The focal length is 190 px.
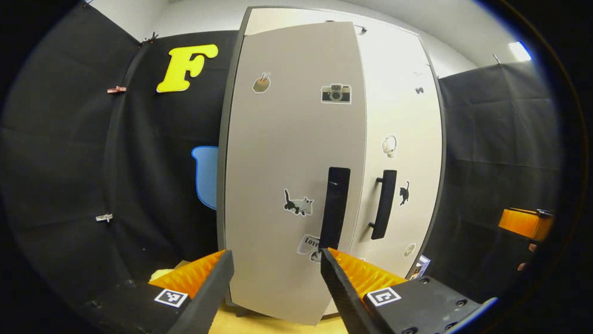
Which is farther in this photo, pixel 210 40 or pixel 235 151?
pixel 210 40

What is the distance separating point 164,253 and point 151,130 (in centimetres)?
70.9

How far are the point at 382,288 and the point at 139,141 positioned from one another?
0.973 meters

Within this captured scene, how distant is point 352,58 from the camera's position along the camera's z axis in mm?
222

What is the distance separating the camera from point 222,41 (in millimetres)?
730

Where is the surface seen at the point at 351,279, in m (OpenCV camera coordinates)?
(0.035, 0.077, 0.092)

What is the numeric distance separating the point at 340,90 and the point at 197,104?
0.735 meters

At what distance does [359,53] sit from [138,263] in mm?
1262

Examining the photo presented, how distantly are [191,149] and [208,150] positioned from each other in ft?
0.263

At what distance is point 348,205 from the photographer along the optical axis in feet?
0.765

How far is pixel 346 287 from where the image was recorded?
84 millimetres

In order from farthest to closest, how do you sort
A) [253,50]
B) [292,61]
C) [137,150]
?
[137,150], [253,50], [292,61]

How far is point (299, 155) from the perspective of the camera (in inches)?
10.58

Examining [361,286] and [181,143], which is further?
[181,143]

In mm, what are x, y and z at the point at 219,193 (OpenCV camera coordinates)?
(-154, 62, 358)

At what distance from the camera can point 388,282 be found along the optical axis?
8.2cm

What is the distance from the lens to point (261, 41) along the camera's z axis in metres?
0.302

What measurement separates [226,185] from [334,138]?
0.228m

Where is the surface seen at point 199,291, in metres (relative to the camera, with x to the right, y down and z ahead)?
(-0.051, 0.079, 0.073)

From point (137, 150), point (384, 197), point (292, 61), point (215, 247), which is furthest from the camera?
point (215, 247)

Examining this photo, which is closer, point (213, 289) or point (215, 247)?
point (213, 289)

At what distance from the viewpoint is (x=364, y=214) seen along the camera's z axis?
23.3 centimetres

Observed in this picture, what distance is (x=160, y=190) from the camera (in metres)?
0.690
